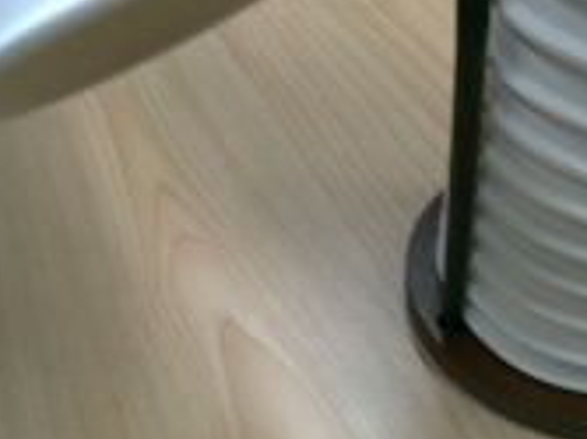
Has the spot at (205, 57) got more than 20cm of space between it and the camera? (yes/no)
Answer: yes
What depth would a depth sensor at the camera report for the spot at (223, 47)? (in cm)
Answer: Its depth is about 36cm.
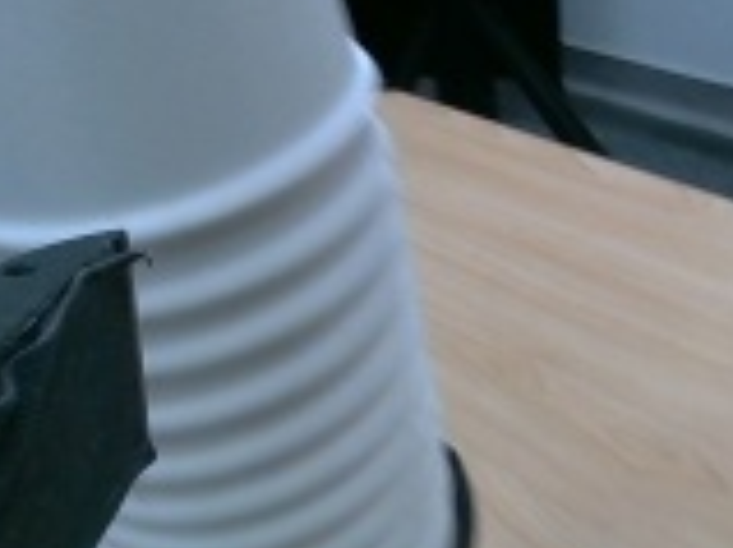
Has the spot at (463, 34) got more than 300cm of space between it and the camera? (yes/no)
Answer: no
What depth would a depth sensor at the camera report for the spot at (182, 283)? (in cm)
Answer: Its depth is about 17cm.
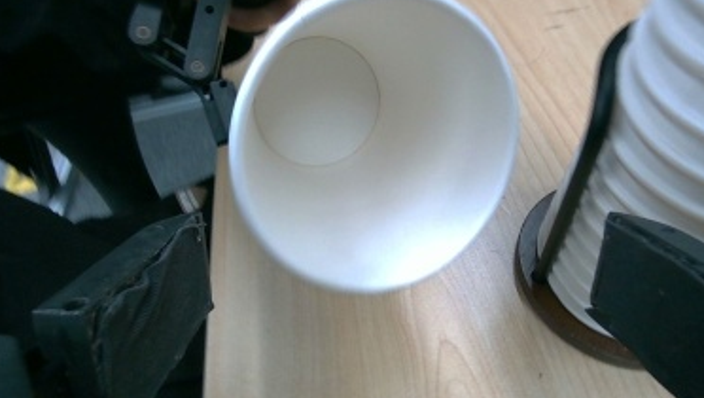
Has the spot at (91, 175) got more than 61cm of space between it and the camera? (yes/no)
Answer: no
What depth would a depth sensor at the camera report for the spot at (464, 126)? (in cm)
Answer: Its depth is about 14cm.
